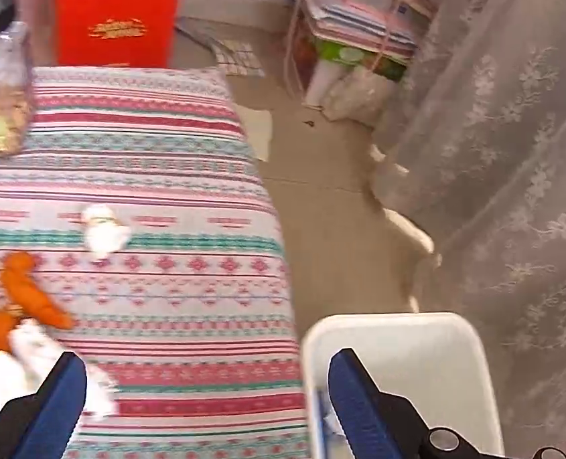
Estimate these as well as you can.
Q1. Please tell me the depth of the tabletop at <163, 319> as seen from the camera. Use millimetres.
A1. ~319 mm

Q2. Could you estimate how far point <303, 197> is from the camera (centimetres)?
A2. ~82.5 cm

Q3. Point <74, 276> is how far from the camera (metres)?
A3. ~0.311 m

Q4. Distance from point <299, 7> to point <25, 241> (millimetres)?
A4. ~843 mm

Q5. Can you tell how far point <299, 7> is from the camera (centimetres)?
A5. ~89.3 cm

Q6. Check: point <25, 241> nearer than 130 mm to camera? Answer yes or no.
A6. No

